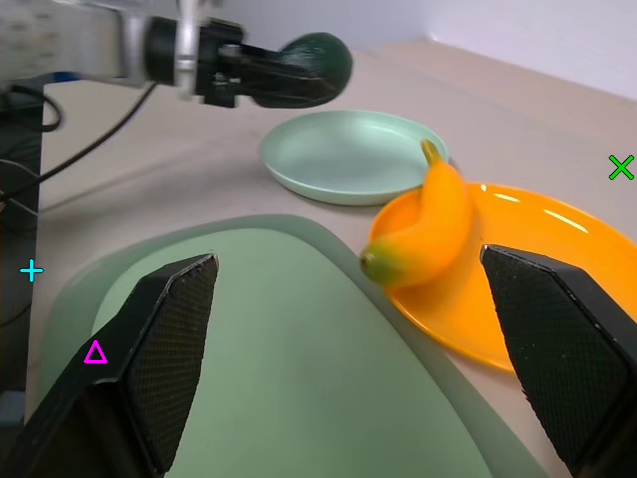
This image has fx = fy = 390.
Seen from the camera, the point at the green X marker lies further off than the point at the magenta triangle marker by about 33.7 cm.
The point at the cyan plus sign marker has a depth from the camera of 28.7 cm.
